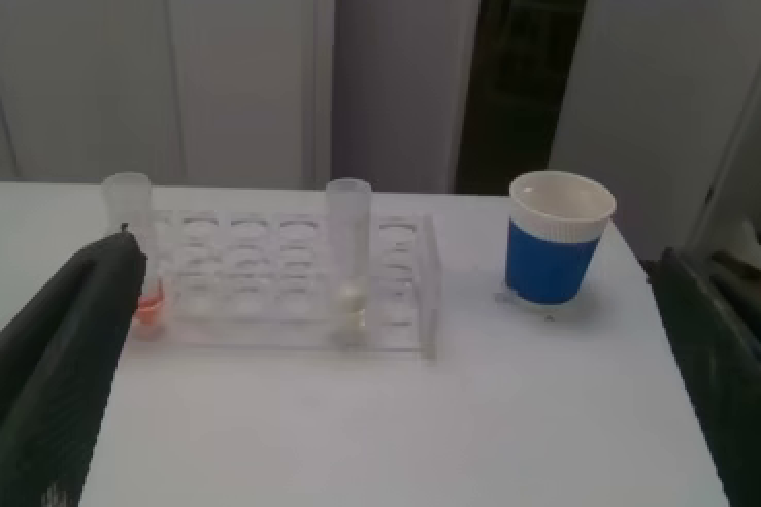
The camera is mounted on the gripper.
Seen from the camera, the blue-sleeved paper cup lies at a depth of 0.520m.
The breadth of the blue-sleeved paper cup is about 0.062m.
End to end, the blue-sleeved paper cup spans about 0.104m.
